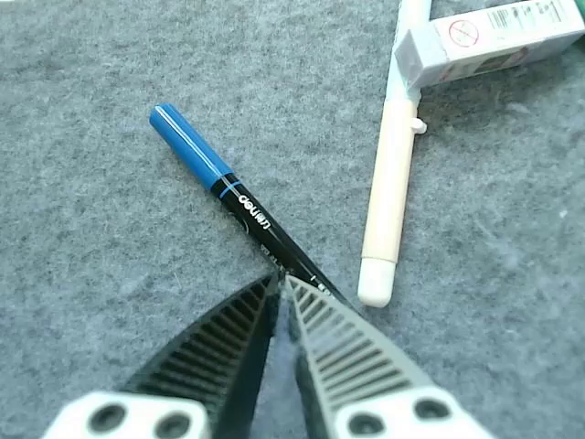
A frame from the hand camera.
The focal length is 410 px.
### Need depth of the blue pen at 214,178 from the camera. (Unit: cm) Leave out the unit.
15.1

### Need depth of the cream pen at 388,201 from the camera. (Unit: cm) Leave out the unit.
14.2

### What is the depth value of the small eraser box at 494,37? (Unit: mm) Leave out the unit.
141

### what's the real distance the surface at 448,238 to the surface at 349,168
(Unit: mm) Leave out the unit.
43

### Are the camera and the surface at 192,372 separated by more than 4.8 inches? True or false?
false

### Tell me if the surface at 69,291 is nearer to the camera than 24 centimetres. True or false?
true

